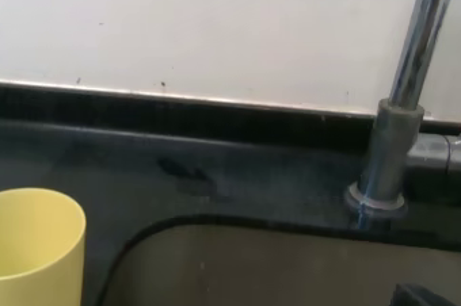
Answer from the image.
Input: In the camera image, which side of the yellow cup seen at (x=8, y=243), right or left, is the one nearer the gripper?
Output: right
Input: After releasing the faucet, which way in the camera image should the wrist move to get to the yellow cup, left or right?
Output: left
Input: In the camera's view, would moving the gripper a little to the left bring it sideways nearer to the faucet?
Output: no
